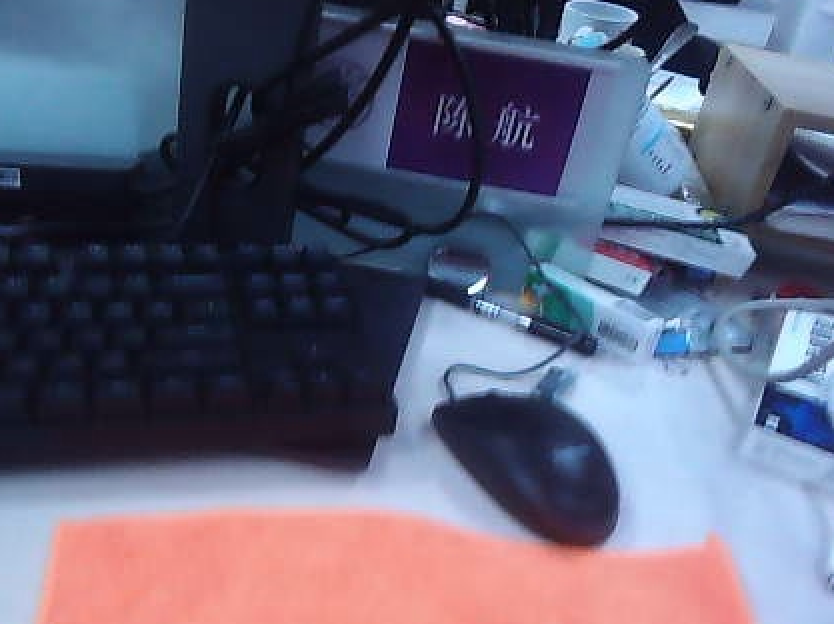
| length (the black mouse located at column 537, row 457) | 9 cm. |
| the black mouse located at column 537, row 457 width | 6 cm. |
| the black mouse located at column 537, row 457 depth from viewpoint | 42 cm. |
